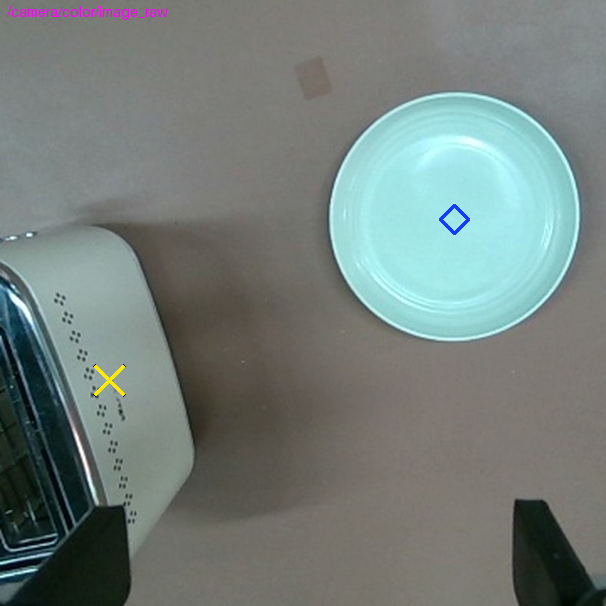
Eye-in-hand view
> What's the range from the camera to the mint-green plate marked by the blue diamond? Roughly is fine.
Approx. 54 centimetres
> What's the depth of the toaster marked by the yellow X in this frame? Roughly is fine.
Approx. 45 centimetres
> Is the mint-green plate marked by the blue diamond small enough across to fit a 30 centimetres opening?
Yep
